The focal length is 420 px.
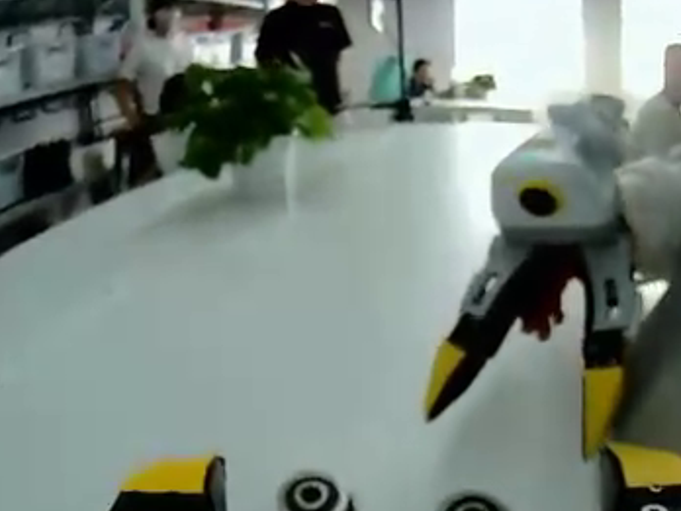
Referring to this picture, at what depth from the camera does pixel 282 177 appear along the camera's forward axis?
86.5cm

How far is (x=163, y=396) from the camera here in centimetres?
32.1

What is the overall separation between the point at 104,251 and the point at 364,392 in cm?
60.0

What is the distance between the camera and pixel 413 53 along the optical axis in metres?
4.795

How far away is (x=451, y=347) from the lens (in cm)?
24.5

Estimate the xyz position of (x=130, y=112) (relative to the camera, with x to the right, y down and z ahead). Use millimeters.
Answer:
(-1181, -773, 1988)

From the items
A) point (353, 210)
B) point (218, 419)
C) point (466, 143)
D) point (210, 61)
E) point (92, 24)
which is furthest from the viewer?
point (210, 61)

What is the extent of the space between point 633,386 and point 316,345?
0.275m

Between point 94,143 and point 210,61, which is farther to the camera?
point 210,61

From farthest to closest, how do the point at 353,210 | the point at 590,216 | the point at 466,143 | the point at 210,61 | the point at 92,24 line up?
the point at 210,61 → the point at 92,24 → the point at 466,143 → the point at 353,210 → the point at 590,216

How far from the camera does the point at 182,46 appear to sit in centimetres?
229.8

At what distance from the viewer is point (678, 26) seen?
3.156 m

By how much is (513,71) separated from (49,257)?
5013 millimetres

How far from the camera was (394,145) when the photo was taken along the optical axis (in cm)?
130.7

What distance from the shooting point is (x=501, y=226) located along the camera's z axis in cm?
24.2

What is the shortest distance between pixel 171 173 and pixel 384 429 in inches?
50.45

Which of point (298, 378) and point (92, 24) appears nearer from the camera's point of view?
point (298, 378)

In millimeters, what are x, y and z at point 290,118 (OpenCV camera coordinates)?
(-100, -259, 759)

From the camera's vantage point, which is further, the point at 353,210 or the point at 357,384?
the point at 353,210

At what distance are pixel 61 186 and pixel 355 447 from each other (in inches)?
89.66

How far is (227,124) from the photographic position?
74.6cm

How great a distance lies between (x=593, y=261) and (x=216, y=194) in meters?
0.866

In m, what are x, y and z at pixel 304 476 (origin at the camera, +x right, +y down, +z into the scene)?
(-0.025, 0.127, 0.217)
